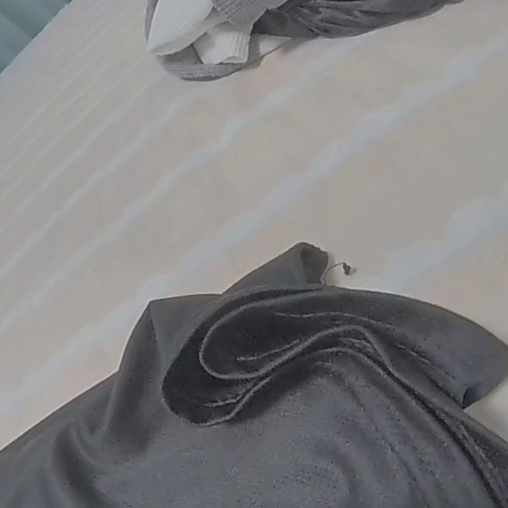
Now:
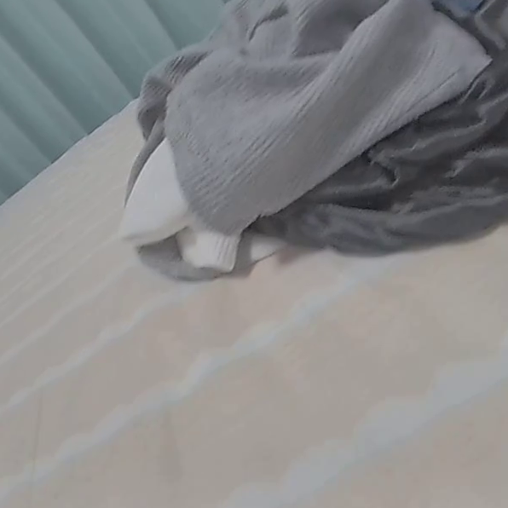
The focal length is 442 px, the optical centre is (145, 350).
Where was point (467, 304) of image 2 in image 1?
[423, 51]
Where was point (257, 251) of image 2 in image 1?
[264, 46]
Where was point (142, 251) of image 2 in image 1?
[167, 61]
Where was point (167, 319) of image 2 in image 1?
[197, 108]
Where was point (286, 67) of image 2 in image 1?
out of view
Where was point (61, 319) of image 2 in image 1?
[98, 138]
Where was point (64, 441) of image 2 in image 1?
[126, 207]
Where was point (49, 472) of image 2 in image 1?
[119, 230]
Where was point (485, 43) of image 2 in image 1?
out of view
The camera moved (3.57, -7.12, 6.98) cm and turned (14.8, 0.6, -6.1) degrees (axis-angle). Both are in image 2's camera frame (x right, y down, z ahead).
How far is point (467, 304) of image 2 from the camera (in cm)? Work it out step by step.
Same point in image 1: (423, 51)
Lens distortion: too large to triangulate
Depth by eye: about 14.2 cm
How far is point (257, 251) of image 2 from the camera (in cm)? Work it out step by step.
Same point in image 1: (264, 46)
Lens distortion: too large to triangulate
Depth by eye: about 23.8 cm
